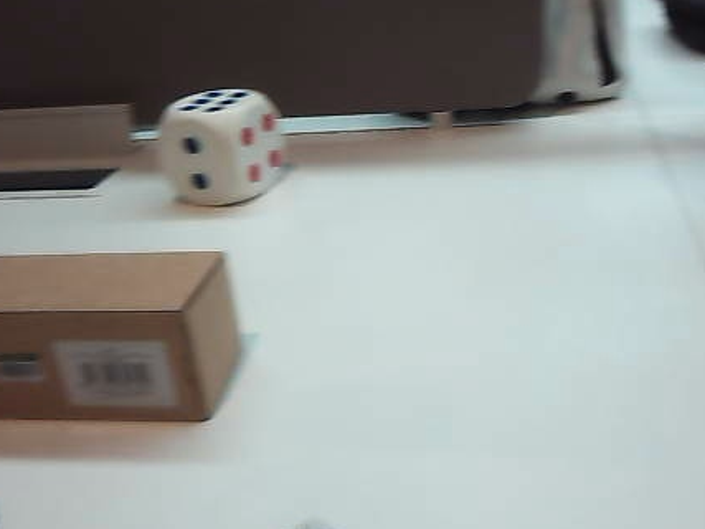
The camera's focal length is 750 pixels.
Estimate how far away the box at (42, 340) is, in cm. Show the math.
Actual size ≈ 8.8 cm
Endpoints: (42, 257), (42, 417)
Apparent size = 417 − 257 = 160 px
Depth = focal length × actual size ÷ apparent size = 750 × 8.8 ÷ 160 = 41.3 cm
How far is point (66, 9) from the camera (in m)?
0.763
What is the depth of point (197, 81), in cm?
78.2
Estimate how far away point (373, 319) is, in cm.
46.2
